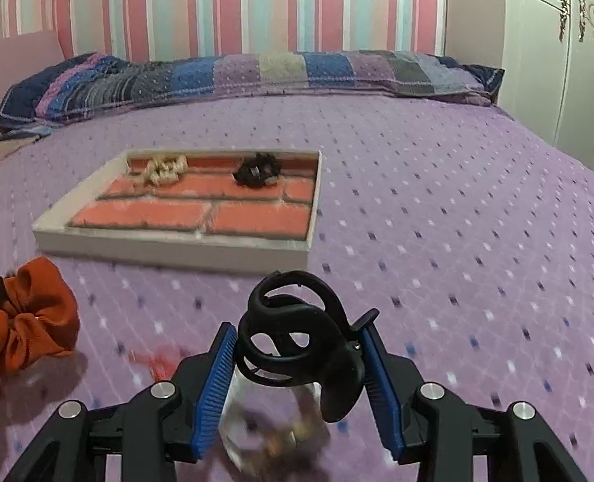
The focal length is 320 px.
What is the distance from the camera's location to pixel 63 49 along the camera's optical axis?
133.0 cm

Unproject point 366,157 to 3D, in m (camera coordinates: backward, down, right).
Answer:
(-0.518, -0.140, 0.117)

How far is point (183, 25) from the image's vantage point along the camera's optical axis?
4.516 feet

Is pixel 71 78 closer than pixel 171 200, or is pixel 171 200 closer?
pixel 171 200

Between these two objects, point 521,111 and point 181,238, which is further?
point 521,111

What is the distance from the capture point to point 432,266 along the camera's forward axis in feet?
0.94

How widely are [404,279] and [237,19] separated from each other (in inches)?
66.36

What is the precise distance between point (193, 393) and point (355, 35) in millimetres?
1816

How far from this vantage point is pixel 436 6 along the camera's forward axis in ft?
4.29

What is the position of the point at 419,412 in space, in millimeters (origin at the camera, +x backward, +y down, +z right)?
(-66, 41, 30)

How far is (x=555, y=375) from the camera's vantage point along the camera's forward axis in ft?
0.55

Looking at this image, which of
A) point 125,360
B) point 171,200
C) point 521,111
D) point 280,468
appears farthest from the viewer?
point 521,111

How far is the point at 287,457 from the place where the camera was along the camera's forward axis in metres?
0.15

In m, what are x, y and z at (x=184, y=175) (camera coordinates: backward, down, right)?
(-0.461, -0.100, -0.170)

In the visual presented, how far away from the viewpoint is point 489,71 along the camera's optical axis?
40.81 inches

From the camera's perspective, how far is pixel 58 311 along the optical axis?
0.15 meters

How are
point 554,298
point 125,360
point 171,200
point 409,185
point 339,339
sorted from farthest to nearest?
point 409,185 → point 171,200 → point 554,298 → point 125,360 → point 339,339

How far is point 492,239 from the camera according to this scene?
1.050ft

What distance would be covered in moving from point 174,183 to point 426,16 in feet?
5.65

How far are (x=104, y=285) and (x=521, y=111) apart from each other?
5.047 feet

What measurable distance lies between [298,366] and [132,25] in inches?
78.24

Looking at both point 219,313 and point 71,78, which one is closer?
point 219,313

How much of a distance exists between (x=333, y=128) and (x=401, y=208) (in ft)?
1.11
